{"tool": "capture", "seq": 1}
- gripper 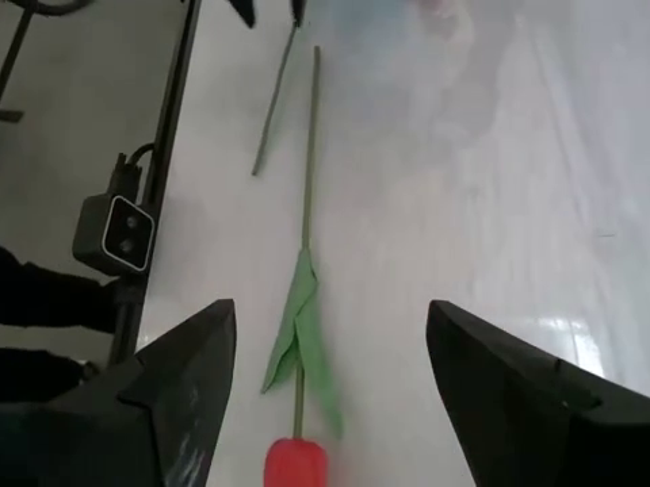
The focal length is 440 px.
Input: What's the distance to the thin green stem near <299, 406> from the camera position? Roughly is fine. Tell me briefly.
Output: Looks like 10 in.
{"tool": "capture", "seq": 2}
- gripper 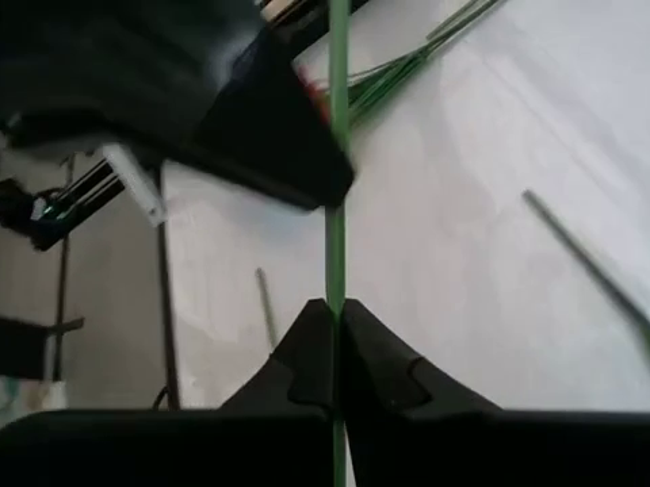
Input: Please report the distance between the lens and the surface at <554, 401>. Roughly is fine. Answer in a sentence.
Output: The camera is 11 in from the surface at <554, 401>.
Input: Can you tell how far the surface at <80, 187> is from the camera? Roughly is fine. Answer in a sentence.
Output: The surface at <80, 187> sits about 27 in away.
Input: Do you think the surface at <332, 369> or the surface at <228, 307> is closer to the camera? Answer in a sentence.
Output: The surface at <332, 369> sits closer.
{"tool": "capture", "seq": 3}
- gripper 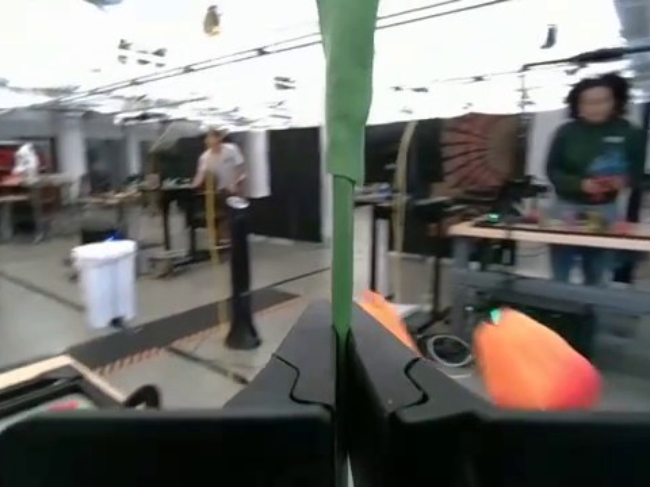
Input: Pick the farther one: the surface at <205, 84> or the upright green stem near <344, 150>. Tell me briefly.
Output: The surface at <205, 84>, by depth.
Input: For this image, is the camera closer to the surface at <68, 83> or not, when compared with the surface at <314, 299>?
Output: no
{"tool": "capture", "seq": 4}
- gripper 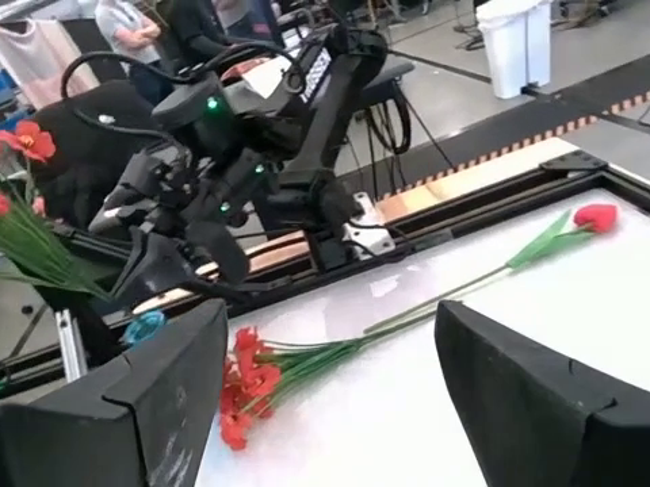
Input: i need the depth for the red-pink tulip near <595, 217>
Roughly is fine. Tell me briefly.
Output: 21 in, roughly.
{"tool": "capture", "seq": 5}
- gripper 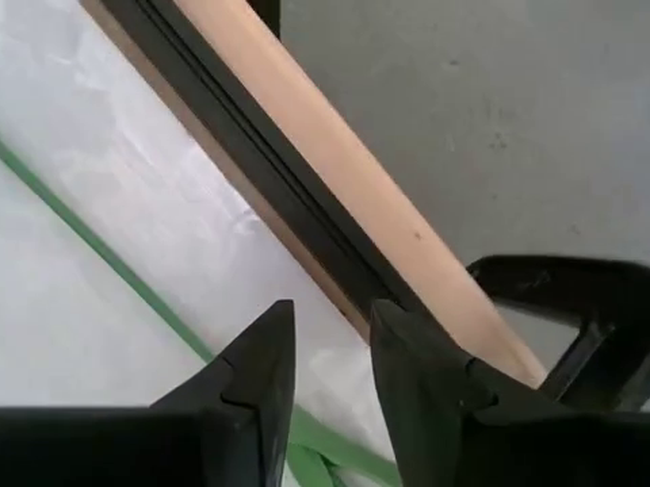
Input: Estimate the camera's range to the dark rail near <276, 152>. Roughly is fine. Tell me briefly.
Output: Close to 6 in.
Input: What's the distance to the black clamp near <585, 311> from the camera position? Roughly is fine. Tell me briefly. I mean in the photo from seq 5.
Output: Close to 7 in.
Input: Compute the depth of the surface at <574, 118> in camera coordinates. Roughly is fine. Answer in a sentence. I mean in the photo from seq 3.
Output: The camera is 131 in from the surface at <574, 118>.
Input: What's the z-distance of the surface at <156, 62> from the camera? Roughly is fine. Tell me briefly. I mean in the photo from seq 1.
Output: Roughly 65 in.
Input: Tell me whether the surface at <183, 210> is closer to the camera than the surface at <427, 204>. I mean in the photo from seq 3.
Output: no
